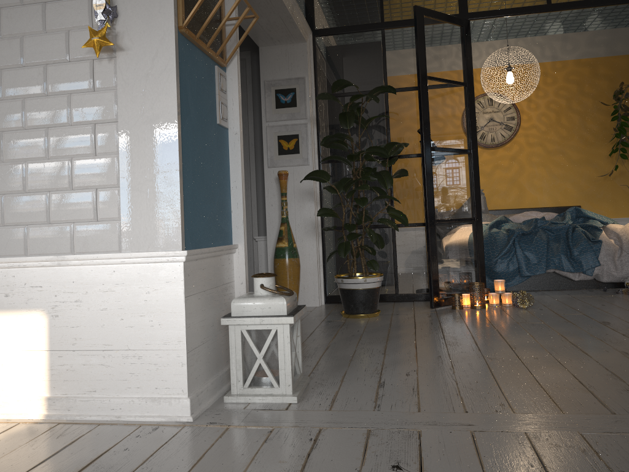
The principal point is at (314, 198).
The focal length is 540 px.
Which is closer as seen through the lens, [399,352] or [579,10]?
[399,352]

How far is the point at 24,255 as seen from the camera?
2.03 metres

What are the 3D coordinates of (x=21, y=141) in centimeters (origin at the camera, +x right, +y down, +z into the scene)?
(-110, -22, 205)

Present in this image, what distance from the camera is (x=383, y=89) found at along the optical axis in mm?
4062

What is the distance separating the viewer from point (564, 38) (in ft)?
22.7

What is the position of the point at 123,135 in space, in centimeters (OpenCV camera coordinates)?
(-69, -23, 198)

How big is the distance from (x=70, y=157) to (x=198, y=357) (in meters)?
0.88

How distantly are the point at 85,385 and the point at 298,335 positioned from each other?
833 millimetres

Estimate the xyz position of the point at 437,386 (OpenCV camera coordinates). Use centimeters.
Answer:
(49, 75, 216)

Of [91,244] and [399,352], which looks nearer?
[91,244]

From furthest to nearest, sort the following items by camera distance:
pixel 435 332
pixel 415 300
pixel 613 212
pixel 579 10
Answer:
pixel 613 212, pixel 579 10, pixel 415 300, pixel 435 332

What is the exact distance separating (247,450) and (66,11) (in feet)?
5.50

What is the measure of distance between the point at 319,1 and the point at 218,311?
11.1 feet

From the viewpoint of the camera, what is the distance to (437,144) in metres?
4.21

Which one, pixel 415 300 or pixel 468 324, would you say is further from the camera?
pixel 415 300

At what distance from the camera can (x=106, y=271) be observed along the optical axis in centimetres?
199

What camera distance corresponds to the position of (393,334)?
3.23 meters

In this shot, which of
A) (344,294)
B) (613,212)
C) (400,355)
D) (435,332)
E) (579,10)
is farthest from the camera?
(613,212)

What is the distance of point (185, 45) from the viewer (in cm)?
207

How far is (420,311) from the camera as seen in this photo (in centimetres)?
400

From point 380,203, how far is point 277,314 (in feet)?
8.65

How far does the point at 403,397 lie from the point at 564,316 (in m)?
2.00

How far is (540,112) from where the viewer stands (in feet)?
22.8
